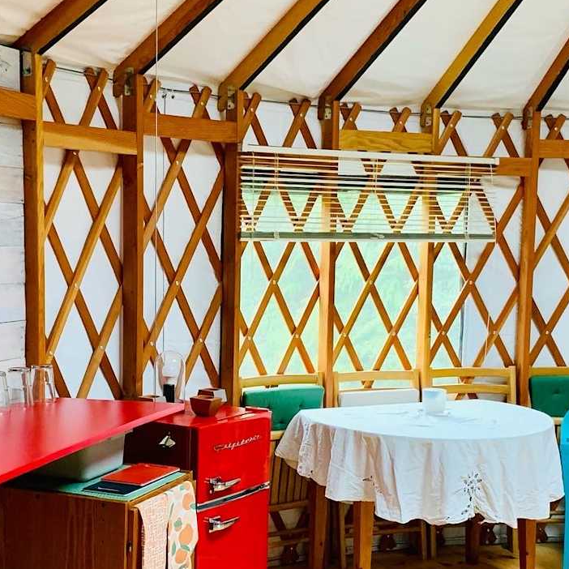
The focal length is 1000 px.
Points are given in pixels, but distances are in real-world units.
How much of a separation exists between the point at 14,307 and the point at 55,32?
93 centimetres

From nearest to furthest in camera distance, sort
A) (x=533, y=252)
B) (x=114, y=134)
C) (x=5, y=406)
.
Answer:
(x=5, y=406), (x=114, y=134), (x=533, y=252)

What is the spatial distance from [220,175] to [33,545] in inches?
74.6

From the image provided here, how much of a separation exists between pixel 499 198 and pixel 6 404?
2.63 m

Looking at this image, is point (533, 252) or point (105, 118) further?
point (533, 252)

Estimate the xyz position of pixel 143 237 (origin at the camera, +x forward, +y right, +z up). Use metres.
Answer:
(3.91, -0.55, 0.18)

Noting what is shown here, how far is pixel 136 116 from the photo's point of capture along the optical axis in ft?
12.6

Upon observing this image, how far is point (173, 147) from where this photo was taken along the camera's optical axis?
159 inches

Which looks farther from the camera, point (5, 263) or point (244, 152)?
point (244, 152)

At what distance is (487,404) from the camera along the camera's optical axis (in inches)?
174

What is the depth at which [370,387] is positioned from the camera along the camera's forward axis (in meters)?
4.66

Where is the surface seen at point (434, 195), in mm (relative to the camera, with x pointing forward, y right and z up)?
(4609, 683, 401)

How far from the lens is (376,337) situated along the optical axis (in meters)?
5.19

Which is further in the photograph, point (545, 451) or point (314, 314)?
point (314, 314)

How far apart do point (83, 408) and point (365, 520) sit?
1.24m

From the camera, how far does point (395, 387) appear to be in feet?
15.9

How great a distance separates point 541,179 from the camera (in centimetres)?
482

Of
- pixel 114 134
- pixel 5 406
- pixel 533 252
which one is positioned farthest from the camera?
pixel 533 252

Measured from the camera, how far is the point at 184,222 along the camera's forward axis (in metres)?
4.12

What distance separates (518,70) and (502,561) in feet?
7.24

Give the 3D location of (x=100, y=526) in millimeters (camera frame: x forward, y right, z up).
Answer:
(2800, -521, -686)

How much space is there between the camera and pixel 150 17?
3.59m

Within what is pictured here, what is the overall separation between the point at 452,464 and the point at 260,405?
1.00 m
